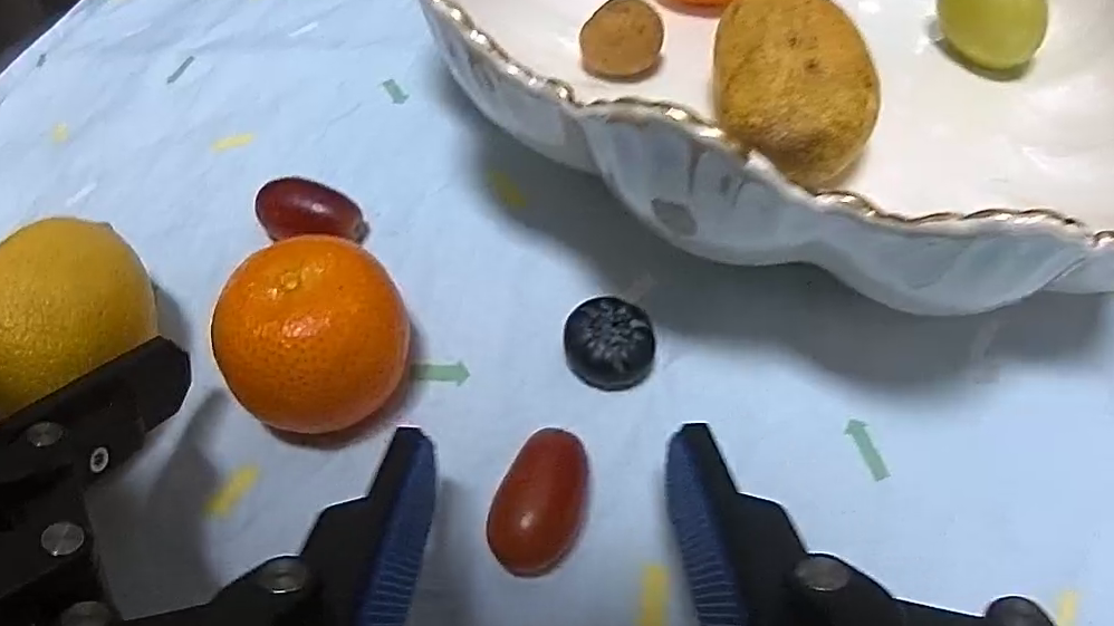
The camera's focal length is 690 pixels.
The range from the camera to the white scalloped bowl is 0.176 m.
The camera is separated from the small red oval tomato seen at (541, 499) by 0.126 m.
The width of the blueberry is 0.020 m.
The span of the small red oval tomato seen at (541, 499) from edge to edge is 0.017 m.
